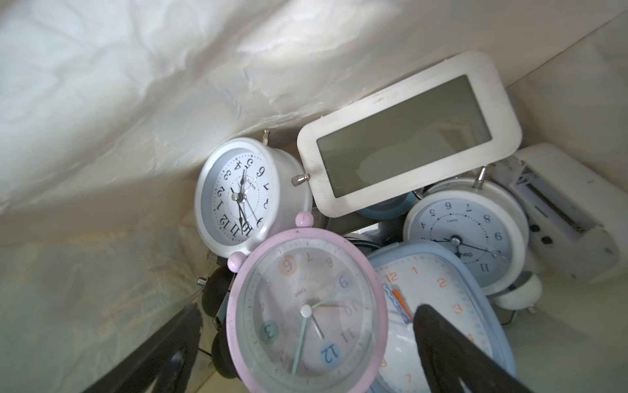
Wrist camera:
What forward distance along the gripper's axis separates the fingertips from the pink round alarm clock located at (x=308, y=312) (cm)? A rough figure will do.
2 cm

